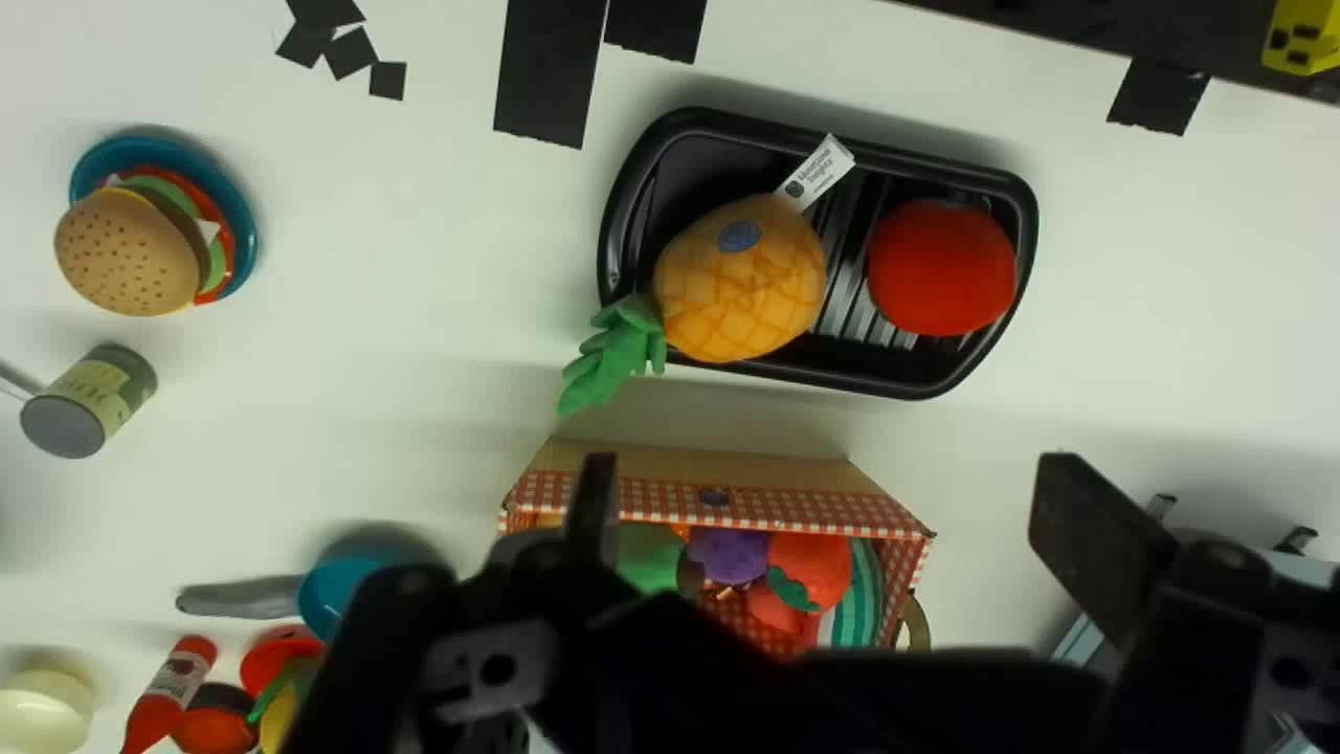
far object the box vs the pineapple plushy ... The box
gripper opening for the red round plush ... 80 mm
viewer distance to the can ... 449 mm
